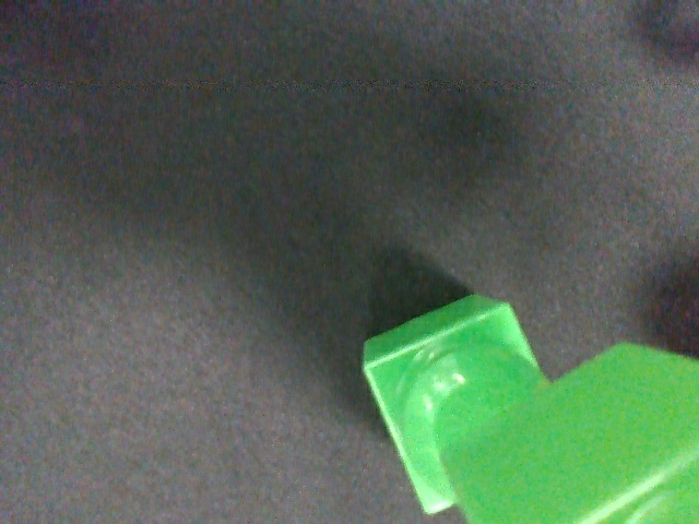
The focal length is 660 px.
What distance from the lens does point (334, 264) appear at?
0.163m

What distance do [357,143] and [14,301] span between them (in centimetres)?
9.3

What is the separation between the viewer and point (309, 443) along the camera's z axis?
16.3cm

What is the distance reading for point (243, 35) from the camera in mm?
165

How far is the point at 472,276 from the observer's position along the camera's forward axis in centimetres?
16.3

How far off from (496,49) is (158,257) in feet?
0.319

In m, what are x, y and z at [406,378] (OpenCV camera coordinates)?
(0.010, 0.022, 0.124)

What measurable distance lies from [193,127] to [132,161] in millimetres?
17

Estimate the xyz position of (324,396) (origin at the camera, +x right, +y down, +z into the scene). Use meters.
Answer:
(-0.006, 0.033, 0.163)

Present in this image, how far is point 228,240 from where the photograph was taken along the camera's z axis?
164mm

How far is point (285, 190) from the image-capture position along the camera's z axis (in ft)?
0.538

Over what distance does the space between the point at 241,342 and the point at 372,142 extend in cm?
5.9

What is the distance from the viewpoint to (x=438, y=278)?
0.163 meters

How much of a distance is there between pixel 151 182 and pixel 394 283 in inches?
2.57

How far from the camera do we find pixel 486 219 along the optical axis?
16.3cm

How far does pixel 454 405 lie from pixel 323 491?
7.0cm

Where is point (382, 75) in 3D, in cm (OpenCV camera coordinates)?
(0.8, -4.6, 16.4)

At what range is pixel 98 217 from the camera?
165 mm
